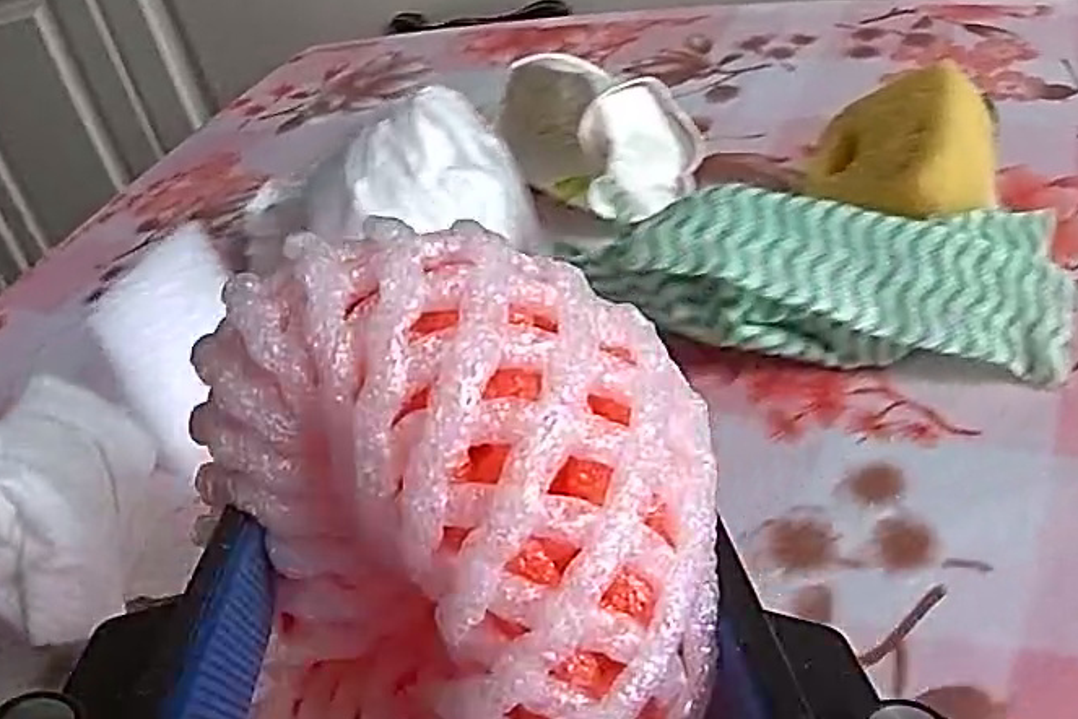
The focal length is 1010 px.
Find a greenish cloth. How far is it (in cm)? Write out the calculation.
Pixel: (745, 267)
Opposite edges: (813, 362), (828, 200)
Size in pixels = sqrt((828 - 813)^2 + (362 - 200)^2) = 163 px
Actual size ≈ 4.2 cm
Distance from the camera = focal length * actual size / size in pixels = 1010 * 4.2 / 163 = 26.0 cm
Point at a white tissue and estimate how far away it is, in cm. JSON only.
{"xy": [428, 165], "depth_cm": 29.6}
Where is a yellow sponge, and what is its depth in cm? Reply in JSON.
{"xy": [908, 150], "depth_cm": 25.0}
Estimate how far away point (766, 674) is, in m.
0.087
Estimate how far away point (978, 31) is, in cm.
39.3
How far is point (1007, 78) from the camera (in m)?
0.353
